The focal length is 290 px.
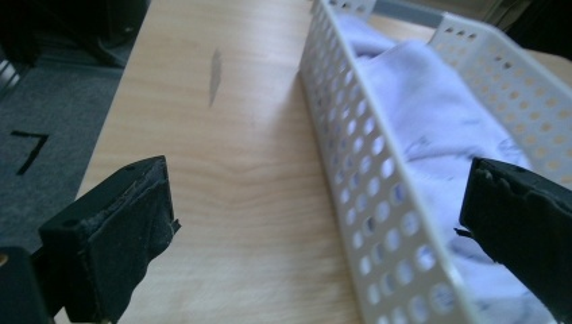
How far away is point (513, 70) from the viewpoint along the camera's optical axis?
11.17 inches

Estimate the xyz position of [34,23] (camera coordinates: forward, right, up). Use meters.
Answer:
(1.083, -0.937, 0.516)

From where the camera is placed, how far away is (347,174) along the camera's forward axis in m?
0.18

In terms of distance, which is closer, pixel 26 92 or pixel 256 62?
pixel 256 62

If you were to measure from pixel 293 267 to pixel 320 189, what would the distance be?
63 mm

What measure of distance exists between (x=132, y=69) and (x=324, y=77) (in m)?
0.16

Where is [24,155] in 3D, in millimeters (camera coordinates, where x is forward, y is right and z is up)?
(836, -752, 18)

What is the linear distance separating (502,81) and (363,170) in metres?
0.24

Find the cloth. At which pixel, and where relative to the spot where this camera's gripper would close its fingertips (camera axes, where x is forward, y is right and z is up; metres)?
(437, 127), offset (0.089, 0.096, 0.032)

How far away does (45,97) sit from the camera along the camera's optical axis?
986 millimetres

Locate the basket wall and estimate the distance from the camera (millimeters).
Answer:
(358, 176), 166 millimeters

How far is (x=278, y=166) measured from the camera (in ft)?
0.70

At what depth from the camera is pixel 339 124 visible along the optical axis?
195 millimetres

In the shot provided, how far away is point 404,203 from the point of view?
0.409ft

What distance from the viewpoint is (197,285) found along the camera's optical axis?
149 mm

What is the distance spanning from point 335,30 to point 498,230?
0.17 meters

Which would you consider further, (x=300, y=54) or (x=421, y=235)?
(x=300, y=54)

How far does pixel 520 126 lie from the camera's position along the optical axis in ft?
0.89

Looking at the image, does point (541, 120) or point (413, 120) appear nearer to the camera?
point (413, 120)
